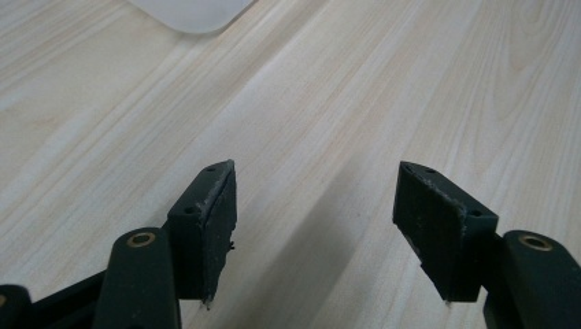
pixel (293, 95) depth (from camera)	15.0 cm
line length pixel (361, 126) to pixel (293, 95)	3.7 cm
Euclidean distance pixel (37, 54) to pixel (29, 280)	10.0 cm
